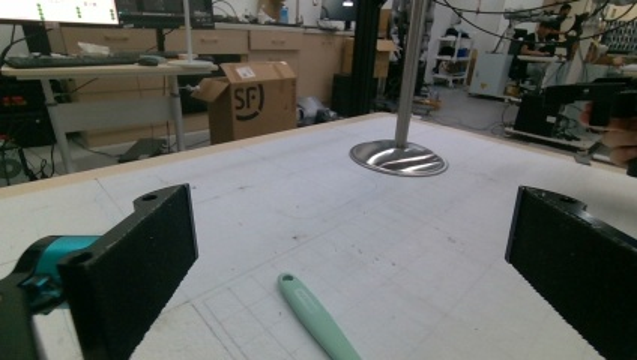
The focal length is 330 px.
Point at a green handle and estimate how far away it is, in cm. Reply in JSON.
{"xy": [314, 318], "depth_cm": 21.0}
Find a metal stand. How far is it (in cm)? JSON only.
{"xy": [398, 158], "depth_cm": 48.8}
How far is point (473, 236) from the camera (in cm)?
31.7
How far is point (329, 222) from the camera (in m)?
0.326
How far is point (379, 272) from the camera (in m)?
0.262
